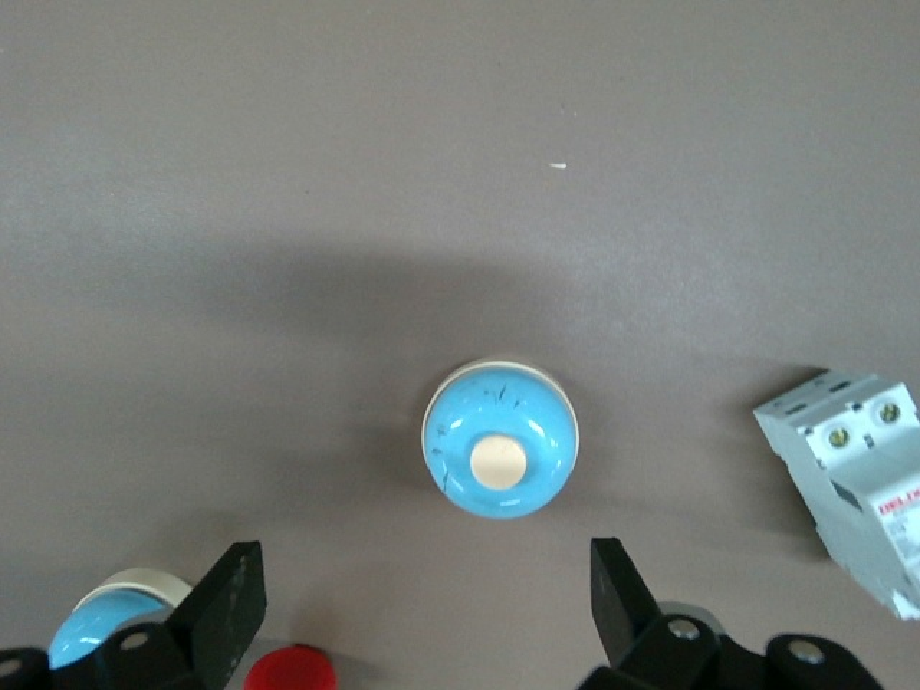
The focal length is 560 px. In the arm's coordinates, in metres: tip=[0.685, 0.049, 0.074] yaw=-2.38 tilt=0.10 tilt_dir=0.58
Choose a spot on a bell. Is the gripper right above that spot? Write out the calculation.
Bell: pixel (499, 459)
Going straight down, the gripper lands at: (445, 494)
Error right in the picture ≈ 0.020 m
Error up in the picture ≈ 0.017 m
Picture right, in the arm's axes = (cos(yaw), sin(yaw)) = (cos(-2.38), sin(-2.38)) = (-0.724, -0.690)
Picture up, in the arm's axes = (-sin(yaw), cos(yaw)) = (0.690, -0.724)
Move = error right * picture right + error up * picture up = 0.020 * (-0.724, -0.690) + 0.017 * (0.690, -0.724) = (-0.003, -0.026) m
Target = tip + move = (0.685, 0.049) + (-0.003, -0.026) = (0.682, 0.023) m
Length of the move = sqrt((-0.003)^2 + (-0.026)^2) = 0.026 m
Lined up (within 0.02 m)? 0.026 >= 0.02, so no
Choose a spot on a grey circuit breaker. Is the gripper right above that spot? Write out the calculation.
Grey circuit breaker: pixel (857, 480)
Going straight down, the gripper lands at: (445, 494)
Error right in the picture ≈ 0.134 m
Error up in the picture ≈ 0.015 m
Picture right, in the arm's axes = (cos(yaw), sin(yaw)) = (cos(-2.38), sin(-2.38)) = (-0.724, -0.690)
Picture up, in the arm's axes = (-sin(yaw), cos(yaw)) = (0.690, -0.724)
Move = error right * picture right + error up * picture up = 0.134 * (-0.724, -0.690) + 0.015 * (0.690, -0.724) = (-0.087, -0.103) m
Target = tip + move = (0.685, 0.049) + (-0.087, -0.103) = (0.598, -0.054) m
Length of the move = sqrt((-0.087)^2 + (-0.103)^2) = 0.135 m
Lined up (within 0.02 m)? 0.135 >= 0.02, so no
